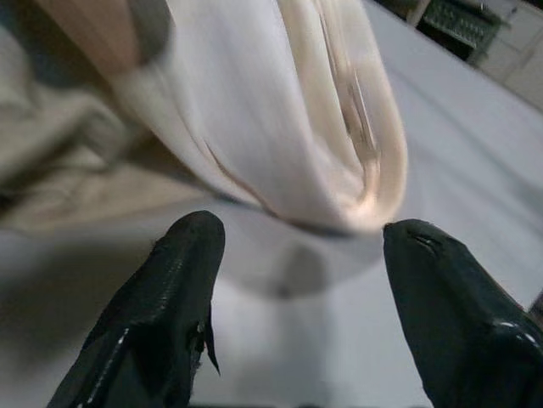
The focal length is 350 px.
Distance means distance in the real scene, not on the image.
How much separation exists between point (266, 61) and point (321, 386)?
0.105m

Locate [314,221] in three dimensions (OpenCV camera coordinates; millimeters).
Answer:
(18, 7, 149)

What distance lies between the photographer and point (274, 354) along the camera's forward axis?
0.381 ft

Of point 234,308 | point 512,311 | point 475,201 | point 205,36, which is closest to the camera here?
point 512,311

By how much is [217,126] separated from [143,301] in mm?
66

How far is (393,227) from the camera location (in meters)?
0.096

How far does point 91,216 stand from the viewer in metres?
0.118

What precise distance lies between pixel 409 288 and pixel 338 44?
11.8cm

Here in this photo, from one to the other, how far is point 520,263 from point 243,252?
14.6 cm

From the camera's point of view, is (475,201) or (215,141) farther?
(475,201)

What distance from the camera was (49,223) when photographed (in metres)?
0.111

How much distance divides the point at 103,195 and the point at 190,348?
74mm

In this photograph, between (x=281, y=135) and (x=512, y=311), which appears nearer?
(x=512, y=311)

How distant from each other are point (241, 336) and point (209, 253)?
0.046 meters

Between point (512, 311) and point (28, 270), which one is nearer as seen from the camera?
point (512, 311)

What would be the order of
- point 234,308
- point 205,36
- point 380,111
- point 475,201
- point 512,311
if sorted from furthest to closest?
point 475,201
point 380,111
point 234,308
point 205,36
point 512,311

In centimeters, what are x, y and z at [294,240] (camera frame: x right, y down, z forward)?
(0.9, 1.5, 14.8)

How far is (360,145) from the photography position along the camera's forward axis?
0.163 metres

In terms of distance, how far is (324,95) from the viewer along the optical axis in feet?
0.497

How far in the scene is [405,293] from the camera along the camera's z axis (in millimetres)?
86

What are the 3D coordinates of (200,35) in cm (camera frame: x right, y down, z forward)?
(-2.0, -4.8, 9.7)

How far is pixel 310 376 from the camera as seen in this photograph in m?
0.115

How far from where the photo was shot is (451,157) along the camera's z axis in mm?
223
